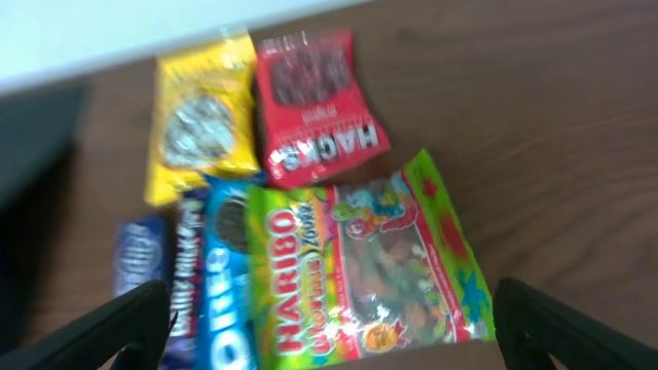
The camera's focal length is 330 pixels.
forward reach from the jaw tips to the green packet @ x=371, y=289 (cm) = 11.6
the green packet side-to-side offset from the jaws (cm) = right 3.2
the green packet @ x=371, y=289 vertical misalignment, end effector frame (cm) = down 9.9
